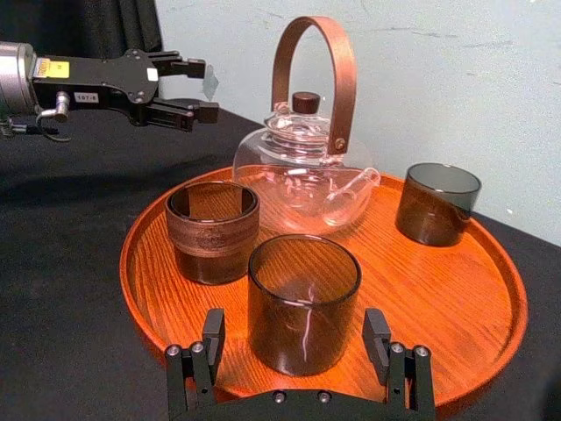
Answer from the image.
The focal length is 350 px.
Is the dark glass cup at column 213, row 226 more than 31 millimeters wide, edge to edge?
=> yes
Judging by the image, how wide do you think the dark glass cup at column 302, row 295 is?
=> 61 millimeters
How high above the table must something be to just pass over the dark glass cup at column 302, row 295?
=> 63 millimeters
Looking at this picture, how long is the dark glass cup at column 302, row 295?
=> 86 millimeters
